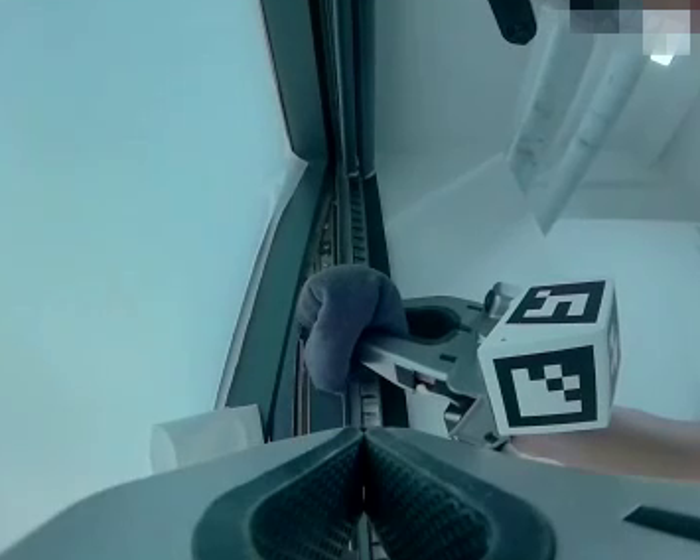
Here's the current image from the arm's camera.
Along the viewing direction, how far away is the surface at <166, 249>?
19.6 cm

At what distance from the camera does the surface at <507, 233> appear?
41.4 cm

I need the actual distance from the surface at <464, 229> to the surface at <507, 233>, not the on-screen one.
6.8 cm

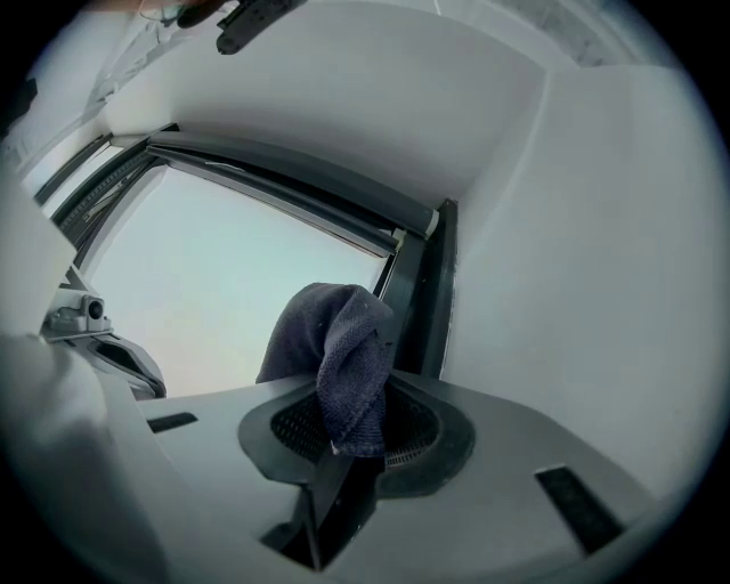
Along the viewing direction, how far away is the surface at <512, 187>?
12.4 cm

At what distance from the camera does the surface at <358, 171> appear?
29.5 cm

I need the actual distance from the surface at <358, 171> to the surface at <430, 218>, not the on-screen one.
17.6 cm

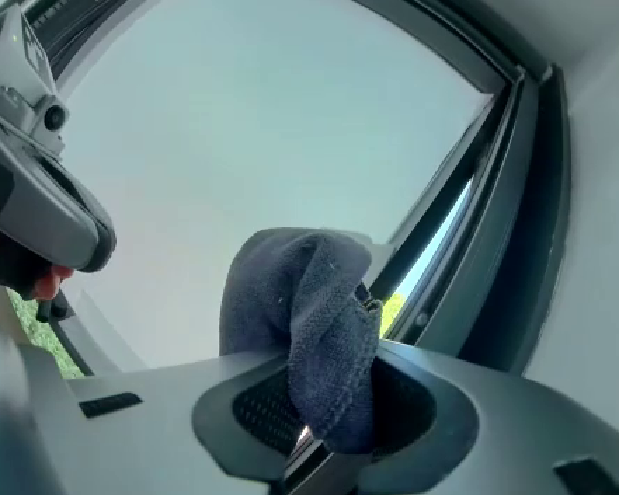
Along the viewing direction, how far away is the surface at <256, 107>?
27.6 cm

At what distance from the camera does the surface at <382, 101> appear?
26.4 cm

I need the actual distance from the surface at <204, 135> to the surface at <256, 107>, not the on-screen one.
8.6 cm

